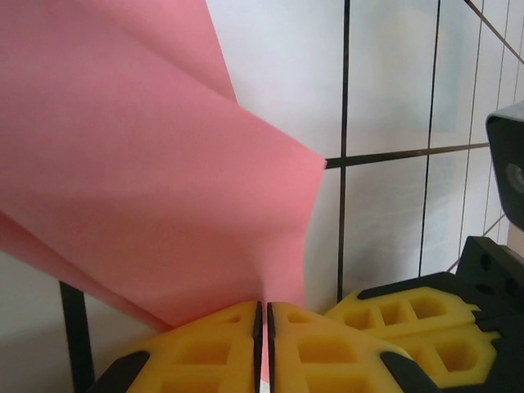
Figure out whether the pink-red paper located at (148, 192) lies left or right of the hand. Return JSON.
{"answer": "left"}
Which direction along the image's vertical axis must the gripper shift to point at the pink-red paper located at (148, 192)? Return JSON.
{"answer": "up"}
